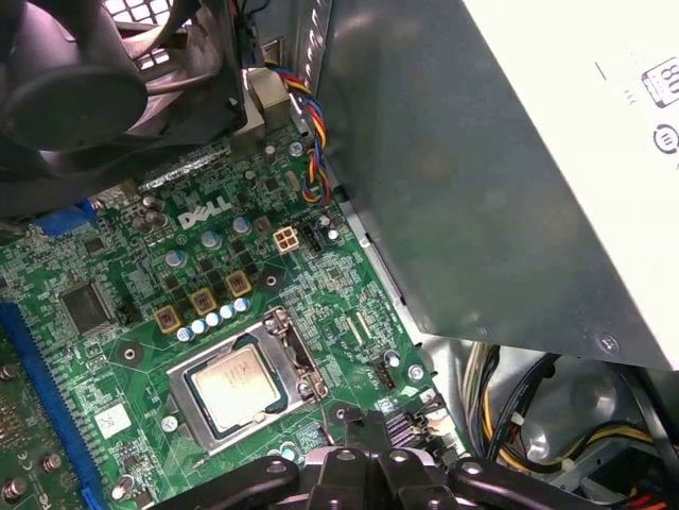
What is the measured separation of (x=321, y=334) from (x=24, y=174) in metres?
0.138

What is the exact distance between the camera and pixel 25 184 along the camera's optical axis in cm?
14.0

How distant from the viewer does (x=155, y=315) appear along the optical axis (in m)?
0.195

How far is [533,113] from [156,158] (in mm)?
138

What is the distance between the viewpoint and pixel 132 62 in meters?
0.115

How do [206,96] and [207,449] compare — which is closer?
[206,96]

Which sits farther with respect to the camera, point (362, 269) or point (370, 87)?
point (362, 269)

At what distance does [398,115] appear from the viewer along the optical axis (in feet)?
0.444

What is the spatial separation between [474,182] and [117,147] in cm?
12.6

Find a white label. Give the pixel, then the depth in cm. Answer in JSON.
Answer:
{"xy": [610, 138], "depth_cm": 8.6}

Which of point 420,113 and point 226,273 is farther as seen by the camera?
point 226,273

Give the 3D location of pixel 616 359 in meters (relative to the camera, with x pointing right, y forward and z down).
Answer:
(0.063, 0.095, 0.023)

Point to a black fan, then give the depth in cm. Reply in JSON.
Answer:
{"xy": [74, 86], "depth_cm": 10.4}

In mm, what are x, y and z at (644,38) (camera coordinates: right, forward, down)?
(66, 90, -48)

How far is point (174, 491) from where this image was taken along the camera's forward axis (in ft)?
0.636

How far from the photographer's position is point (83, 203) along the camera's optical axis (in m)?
0.197

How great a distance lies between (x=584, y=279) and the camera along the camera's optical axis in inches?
3.65

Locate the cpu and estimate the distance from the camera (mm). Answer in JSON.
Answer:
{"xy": [239, 378], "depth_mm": 198}

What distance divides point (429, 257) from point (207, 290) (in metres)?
0.105

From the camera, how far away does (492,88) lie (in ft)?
0.296
